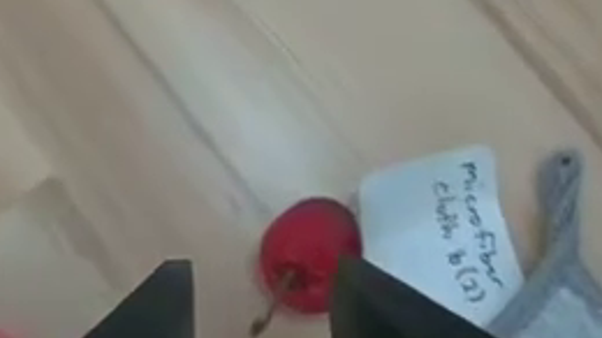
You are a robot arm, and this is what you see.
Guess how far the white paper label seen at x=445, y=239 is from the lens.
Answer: Approx. 18.0 centimeters.
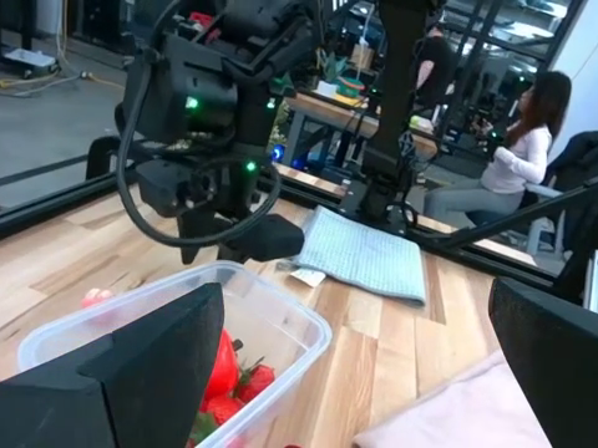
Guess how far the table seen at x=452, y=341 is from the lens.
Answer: Approx. 48.3 centimeters.
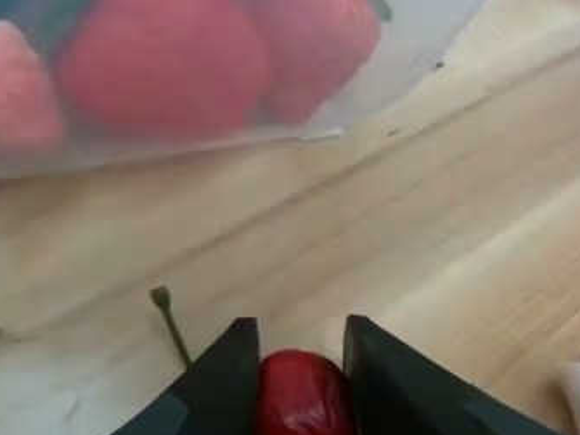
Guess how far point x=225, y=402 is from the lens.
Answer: Approx. 7.1 centimeters.
